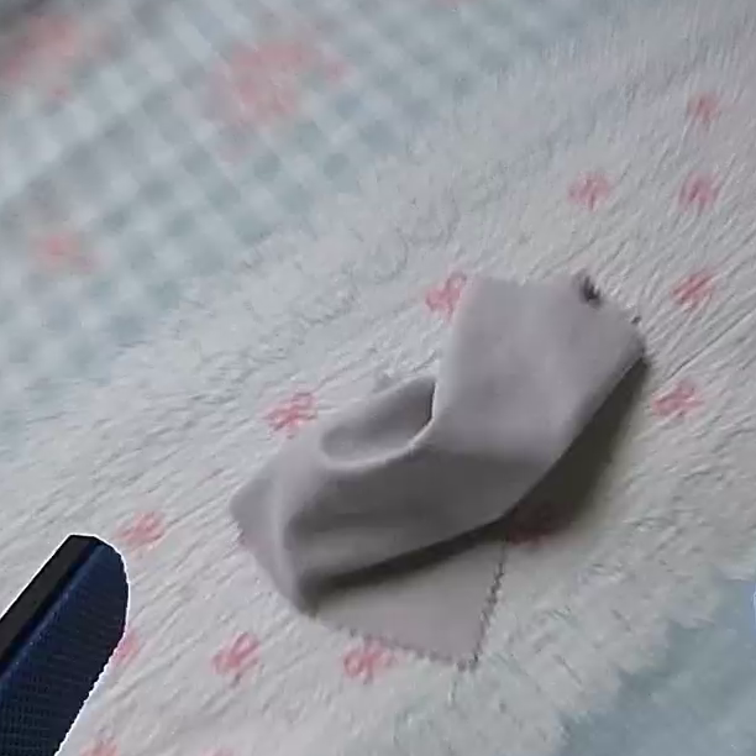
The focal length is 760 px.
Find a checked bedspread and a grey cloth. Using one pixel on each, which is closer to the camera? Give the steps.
Checked bedspread: at (323, 9), depth ≈ 28.4 cm
Grey cloth: at (446, 441), depth ≈ 18.6 cm
Depths: 18.6 < 28.4
Closer to the camera: grey cloth
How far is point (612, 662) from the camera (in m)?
0.207
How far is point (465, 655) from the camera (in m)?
0.207
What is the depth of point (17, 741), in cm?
7.2
